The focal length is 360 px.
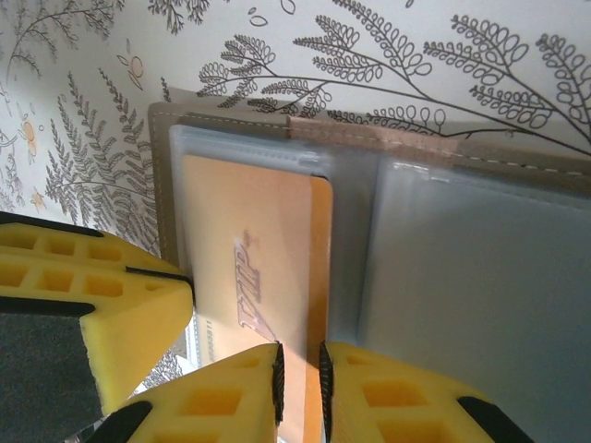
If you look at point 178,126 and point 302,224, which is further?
point 178,126

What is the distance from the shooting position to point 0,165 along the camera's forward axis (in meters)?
0.258

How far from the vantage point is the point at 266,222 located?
9.4 cm

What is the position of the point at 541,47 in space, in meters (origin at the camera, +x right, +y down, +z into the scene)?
(0.043, -0.031, 0.063)

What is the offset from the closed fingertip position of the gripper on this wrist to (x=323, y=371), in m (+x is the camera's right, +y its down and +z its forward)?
(0.005, 0.000, -0.008)

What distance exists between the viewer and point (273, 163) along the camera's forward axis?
0.088m

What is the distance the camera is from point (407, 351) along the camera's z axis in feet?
0.293

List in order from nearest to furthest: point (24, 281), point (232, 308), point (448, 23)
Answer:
point (448, 23) → point (24, 281) → point (232, 308)

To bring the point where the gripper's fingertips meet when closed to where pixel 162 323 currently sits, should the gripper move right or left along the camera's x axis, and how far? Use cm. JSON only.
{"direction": "left", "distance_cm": 4.3}

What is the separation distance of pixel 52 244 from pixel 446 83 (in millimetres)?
122

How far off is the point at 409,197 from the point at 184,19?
0.296 feet

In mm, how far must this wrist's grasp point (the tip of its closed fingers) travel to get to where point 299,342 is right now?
5

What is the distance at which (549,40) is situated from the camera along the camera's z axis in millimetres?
62

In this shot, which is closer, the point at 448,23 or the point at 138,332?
the point at 448,23

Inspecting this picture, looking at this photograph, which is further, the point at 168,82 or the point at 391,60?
the point at 168,82

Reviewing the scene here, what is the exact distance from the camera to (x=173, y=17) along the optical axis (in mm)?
115

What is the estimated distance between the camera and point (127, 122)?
14.6 centimetres

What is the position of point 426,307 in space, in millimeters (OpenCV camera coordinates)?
(30, 20, 84)

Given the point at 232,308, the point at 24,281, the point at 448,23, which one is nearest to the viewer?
the point at 448,23

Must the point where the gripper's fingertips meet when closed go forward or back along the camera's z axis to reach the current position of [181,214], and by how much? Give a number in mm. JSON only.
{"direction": "forward", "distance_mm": 30}

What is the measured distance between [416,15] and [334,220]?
0.151ft

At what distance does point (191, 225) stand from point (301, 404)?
64 millimetres

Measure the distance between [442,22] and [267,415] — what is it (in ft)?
0.265

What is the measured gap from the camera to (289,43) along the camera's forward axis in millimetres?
93

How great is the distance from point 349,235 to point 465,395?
40mm

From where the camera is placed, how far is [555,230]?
65 mm

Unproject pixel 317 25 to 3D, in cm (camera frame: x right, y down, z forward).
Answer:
(0.5, -4.8, 8.7)
